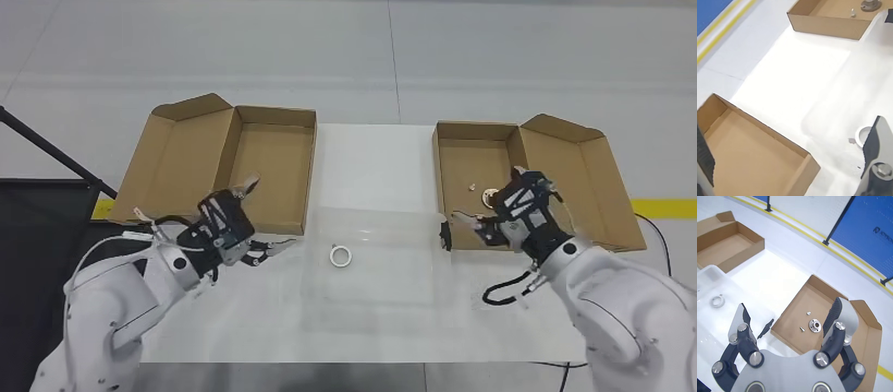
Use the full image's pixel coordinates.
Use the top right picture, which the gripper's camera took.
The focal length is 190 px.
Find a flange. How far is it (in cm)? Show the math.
Pixel: (869, 4)
Edge pixels: (860, 3), (881, 3)
Size in pixels = 881 - 860 = 21 px
Actual size ≈ 5.4 cm
Depth = focal length · actual size / size in pixels = 190 · 5.4 / 21 = 48.9 cm
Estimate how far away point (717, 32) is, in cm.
205.2
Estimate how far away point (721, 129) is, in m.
0.495
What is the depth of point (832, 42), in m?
0.505
